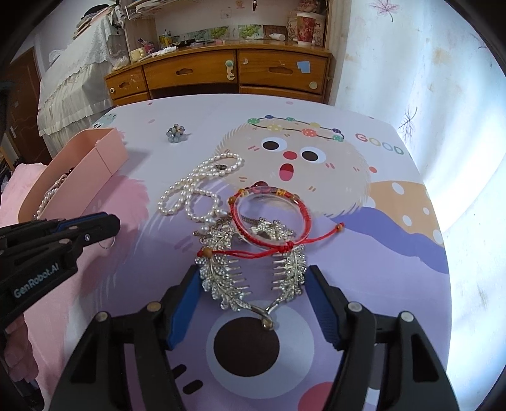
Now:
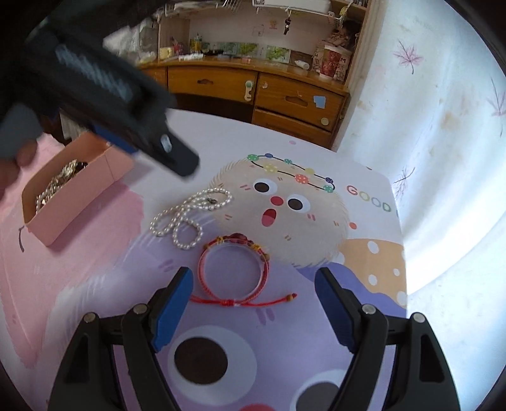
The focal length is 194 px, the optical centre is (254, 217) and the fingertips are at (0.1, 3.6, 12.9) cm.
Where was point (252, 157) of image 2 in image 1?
[252, 120]
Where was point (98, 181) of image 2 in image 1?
[94, 179]
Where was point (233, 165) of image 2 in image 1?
[234, 131]
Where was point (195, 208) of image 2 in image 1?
[205, 177]
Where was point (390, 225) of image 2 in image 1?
[407, 166]
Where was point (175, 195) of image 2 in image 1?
[179, 172]
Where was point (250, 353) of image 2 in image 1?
[304, 326]
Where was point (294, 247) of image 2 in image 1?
[321, 197]
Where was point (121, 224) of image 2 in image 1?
[126, 213]
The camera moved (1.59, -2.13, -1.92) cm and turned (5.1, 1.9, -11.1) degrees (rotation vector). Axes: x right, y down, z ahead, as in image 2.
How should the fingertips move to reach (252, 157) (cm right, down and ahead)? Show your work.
Match in image 1: (252, 120)
Lens distortion: too large to triangulate
Depth ≈ 27.1 cm
Right of the camera ≈ -0.3 cm
Down from the camera ≈ -8.7 cm
From the fingertips = (right, down, depth) - fingertips = (-0.3, -8.7, 27.1) - (0.1, 3.6, 12.9) = (-0.4, -12.3, 14.2) cm
Would closing now pinch that exact spot? no
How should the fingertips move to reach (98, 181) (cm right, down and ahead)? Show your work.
Match in image 1: (94, 179)
Lens distortion: too large to triangulate
Depth ≈ 18.3 cm
Right of the camera ≈ -19.7 cm
Down from the camera ≈ -4.5 cm
From the fingertips = (right, down, depth) - fingertips = (-19.7, -4.5, 18.3) - (0.1, 3.6, 12.9) = (-19.8, -8.1, 5.4) cm
Would closing now pinch that exact spot? no
